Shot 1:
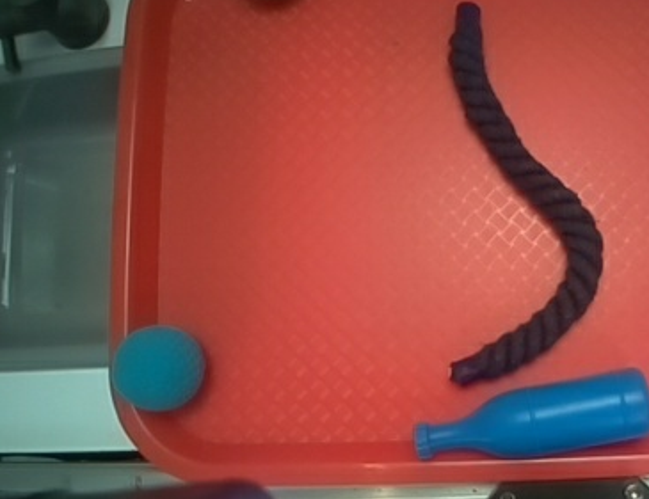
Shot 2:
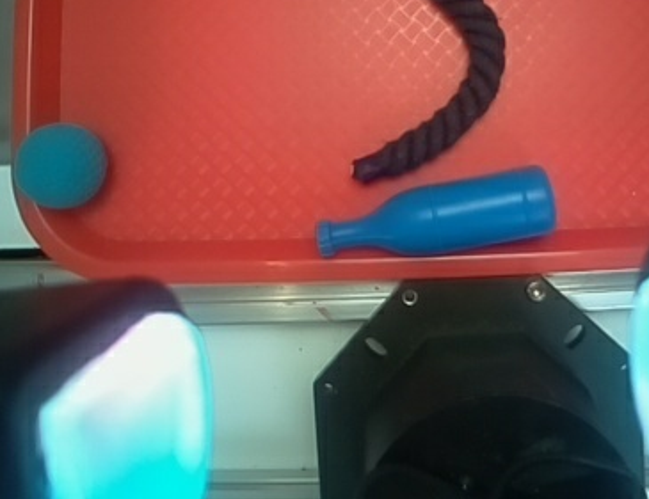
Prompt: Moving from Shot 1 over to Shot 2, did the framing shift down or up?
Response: down

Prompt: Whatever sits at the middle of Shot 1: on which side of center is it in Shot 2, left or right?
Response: left

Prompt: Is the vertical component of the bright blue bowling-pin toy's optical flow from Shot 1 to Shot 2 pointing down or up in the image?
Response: up

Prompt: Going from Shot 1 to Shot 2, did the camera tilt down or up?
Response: down

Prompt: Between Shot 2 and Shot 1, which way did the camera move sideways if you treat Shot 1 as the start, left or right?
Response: right

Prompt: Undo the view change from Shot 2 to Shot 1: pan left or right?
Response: right

